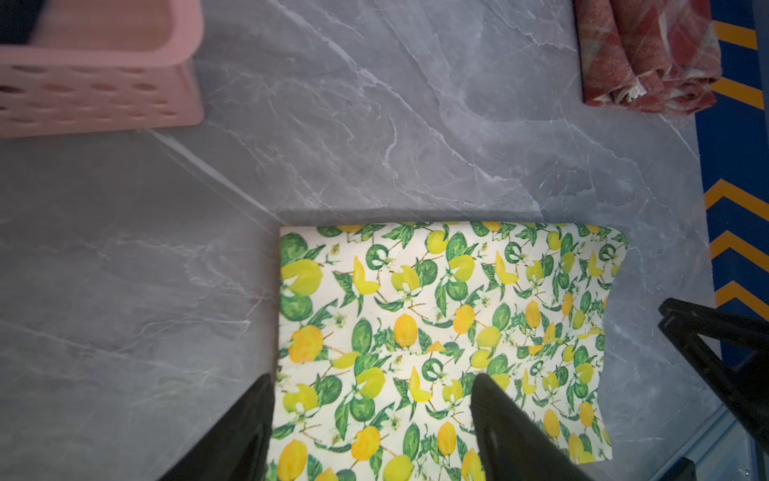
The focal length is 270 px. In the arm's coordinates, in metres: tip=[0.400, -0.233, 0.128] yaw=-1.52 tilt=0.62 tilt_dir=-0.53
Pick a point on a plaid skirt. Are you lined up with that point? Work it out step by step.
Plaid skirt: at (649, 54)
Where the gripper would land if lowered straight down: (321, 323)
Gap right in the picture ≈ 0.330 m
Gap up in the picture ≈ 0.235 m
Picture right, in the arm's axes = (cos(yaw), sin(yaw)) = (cos(-1.52), sin(-1.52)) = (0.051, -0.999)
Picture up, in the arm's axes = (-sin(yaw), cos(yaw)) = (0.999, 0.051)
Move = gap right × picture right + gap up × picture up = 0.330 × (0.051, -0.999) + 0.235 × (0.999, 0.051) = (0.252, -0.318) m
Goal = tip + move = (0.400, -0.233) + (0.252, -0.318) = (0.652, -0.551) m
Distance to move = √(0.252² + (-0.318)²) = 0.406 m
Lined up (within 0.02 m)? 0.406 ≥ 0.02, so no
